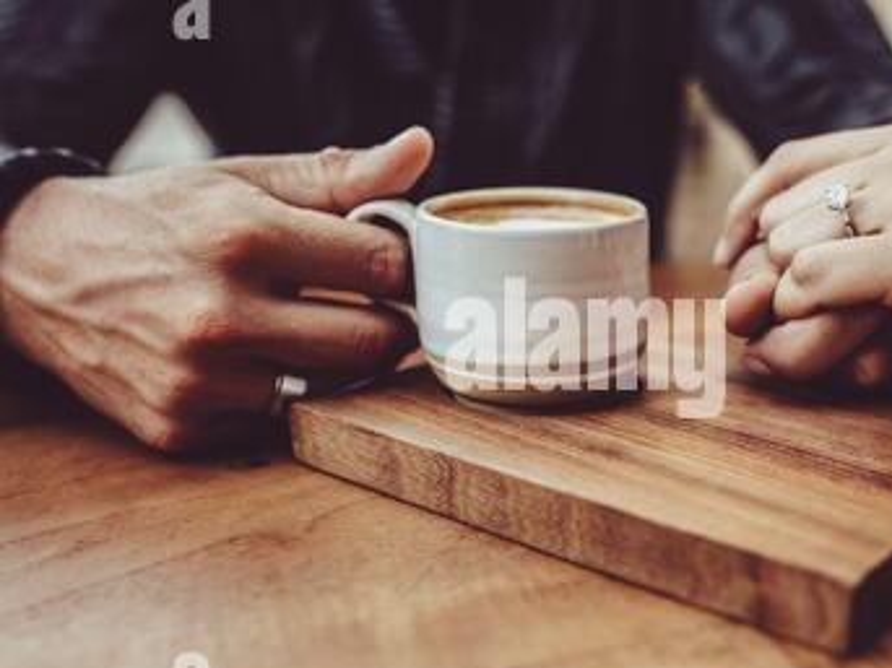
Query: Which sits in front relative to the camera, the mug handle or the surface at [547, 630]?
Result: The surface at [547, 630].
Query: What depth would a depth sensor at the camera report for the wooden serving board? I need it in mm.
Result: ~551 mm.
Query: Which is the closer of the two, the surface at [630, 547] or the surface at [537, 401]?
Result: The surface at [630, 547].
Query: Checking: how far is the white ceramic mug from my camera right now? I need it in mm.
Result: ~598 mm.
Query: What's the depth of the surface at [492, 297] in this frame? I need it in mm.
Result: ~602 mm.
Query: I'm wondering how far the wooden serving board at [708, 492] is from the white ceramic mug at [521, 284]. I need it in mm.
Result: ~108 mm.
